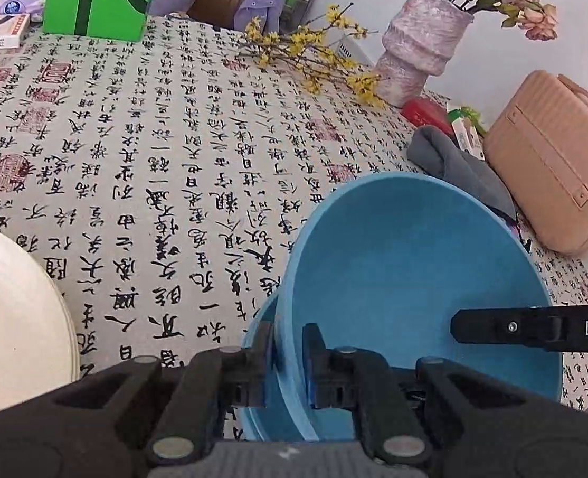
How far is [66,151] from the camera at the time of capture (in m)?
0.343

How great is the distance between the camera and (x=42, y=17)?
1.577 feet

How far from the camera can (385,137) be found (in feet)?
2.015

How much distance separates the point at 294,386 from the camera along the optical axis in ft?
0.355

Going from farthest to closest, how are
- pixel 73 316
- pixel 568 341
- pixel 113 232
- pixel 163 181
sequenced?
1. pixel 163 181
2. pixel 113 232
3. pixel 73 316
4. pixel 568 341

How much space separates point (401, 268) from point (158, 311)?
0.591 feet

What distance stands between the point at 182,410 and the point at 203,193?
32.5cm

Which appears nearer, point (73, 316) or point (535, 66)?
point (73, 316)

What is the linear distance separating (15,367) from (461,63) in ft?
3.905

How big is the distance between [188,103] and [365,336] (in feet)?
1.283

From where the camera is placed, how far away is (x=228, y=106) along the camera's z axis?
50.1cm

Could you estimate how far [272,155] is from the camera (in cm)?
46.3

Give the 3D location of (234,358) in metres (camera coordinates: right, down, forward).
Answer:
(-0.016, 0.031, 0.100)

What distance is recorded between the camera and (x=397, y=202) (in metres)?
0.182

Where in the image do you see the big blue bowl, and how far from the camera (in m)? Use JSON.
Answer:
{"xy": [413, 274], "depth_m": 0.205}

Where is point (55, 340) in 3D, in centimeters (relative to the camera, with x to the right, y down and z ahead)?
(-14.8, 6.4, 20.8)

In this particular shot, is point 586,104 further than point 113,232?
Yes

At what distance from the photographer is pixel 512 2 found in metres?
0.542
